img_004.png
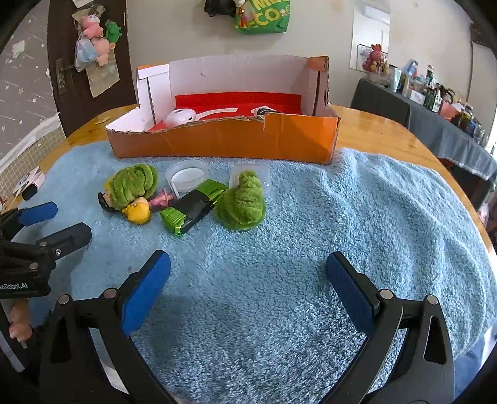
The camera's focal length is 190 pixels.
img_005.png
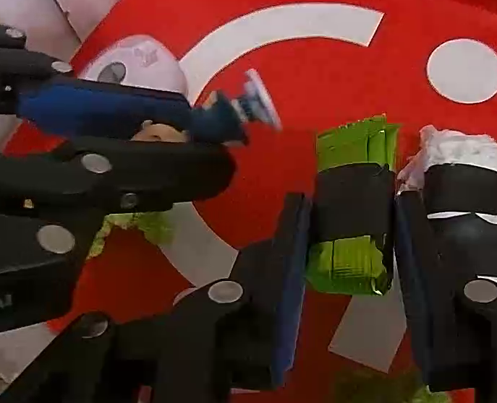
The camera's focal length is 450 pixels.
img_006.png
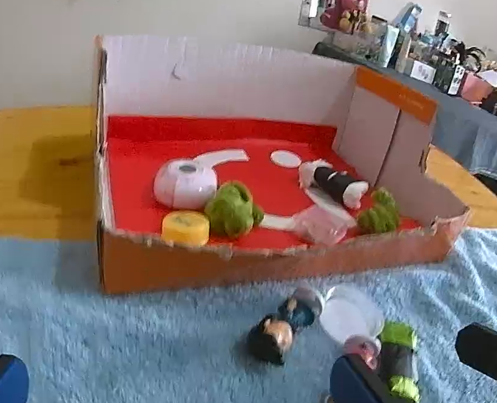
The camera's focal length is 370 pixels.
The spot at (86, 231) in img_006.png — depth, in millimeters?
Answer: 244 millimetres
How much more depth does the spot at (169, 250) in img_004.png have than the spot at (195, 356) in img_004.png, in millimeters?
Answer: 48 millimetres
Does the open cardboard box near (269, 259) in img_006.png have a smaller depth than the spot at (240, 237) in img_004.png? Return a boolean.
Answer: false
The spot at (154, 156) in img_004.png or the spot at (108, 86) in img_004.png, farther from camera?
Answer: the spot at (108, 86) in img_004.png
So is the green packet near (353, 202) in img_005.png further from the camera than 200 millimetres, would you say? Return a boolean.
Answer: false
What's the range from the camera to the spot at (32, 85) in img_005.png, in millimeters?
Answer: 124 millimetres
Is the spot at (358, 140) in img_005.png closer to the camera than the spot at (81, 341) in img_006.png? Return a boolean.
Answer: true
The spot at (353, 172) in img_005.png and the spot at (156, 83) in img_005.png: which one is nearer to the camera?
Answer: the spot at (353, 172) in img_005.png
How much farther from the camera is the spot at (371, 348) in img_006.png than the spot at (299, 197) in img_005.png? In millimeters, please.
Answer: 70 millimetres
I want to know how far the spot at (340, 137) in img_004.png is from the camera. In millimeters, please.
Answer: 260 millimetres
